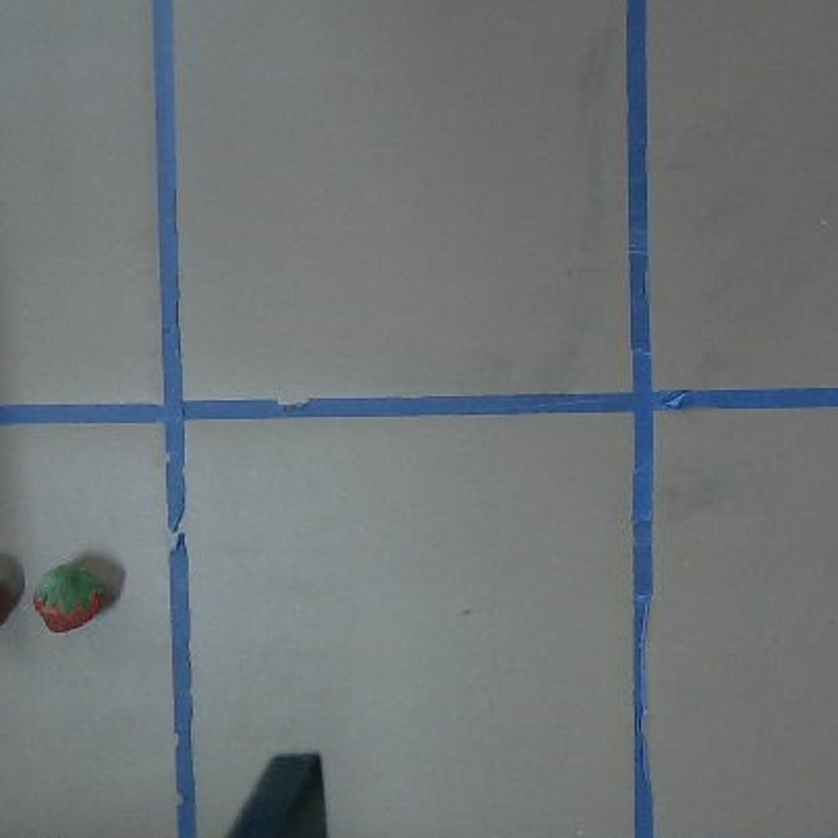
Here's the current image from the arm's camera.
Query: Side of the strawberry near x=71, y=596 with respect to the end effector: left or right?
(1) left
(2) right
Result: 1
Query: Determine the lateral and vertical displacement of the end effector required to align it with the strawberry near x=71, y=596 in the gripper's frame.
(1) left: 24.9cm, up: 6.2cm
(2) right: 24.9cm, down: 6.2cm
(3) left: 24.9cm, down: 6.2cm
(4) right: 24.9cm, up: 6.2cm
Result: 3
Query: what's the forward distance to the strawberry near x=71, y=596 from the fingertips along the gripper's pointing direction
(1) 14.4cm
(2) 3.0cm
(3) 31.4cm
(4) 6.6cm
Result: 3
